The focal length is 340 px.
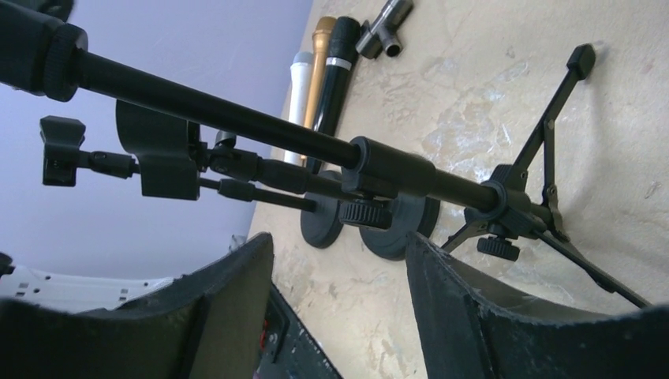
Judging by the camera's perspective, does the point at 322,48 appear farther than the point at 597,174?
Yes

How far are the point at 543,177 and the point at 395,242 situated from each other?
0.138 metres

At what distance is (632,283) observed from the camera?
0.178 meters

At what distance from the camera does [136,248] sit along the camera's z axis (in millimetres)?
736

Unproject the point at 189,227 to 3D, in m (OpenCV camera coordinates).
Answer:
(-0.346, 0.077, 0.780)

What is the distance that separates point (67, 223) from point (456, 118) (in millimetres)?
748

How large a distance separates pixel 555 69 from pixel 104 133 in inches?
29.59

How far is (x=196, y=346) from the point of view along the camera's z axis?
7.0 cm

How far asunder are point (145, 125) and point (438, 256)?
186 mm

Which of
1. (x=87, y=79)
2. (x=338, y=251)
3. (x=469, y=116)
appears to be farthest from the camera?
(x=338, y=251)

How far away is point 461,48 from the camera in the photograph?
32.5 cm

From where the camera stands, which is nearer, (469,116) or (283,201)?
(469,116)

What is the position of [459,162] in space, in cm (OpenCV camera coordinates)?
(10.3, -2.8, 29.8)

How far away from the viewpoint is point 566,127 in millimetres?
225

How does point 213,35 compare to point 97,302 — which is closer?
point 97,302

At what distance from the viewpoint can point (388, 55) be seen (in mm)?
412

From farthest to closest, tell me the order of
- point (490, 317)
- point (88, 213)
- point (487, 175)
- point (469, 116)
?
point (88, 213)
point (469, 116)
point (487, 175)
point (490, 317)

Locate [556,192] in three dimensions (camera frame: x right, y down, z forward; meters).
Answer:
(0.130, -0.001, 0.205)

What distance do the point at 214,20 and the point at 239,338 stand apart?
0.781m

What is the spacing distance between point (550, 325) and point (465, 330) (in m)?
0.030

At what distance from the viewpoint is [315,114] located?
51.6 centimetres

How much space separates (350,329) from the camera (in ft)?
1.236

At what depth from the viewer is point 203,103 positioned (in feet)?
0.382
